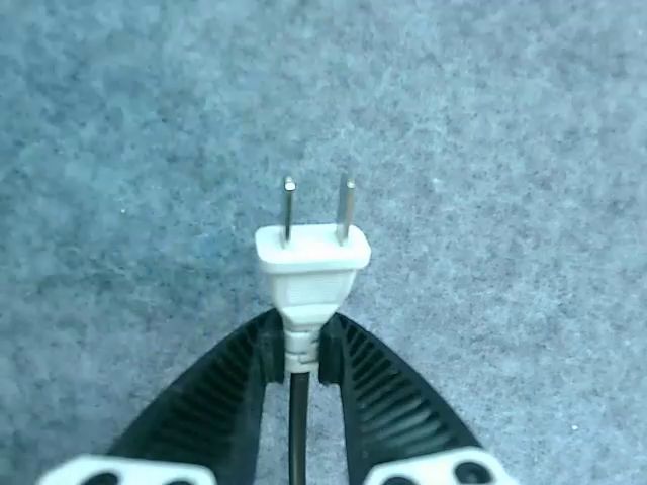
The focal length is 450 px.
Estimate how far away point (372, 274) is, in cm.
14.4
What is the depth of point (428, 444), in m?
0.083
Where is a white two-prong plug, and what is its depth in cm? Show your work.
Position in the image: (310, 262)
Edge pixels: (269, 281), (369, 257)
Size in the image = sqrt((369 - 269)^2 + (281 - 257)^2) = 103 px
Physical size: about 2.4 cm
Distance from the camera = focal length * physical size / size in the image = 450 * 2.4 / 103 = 10.5 cm
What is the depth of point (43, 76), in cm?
13.0
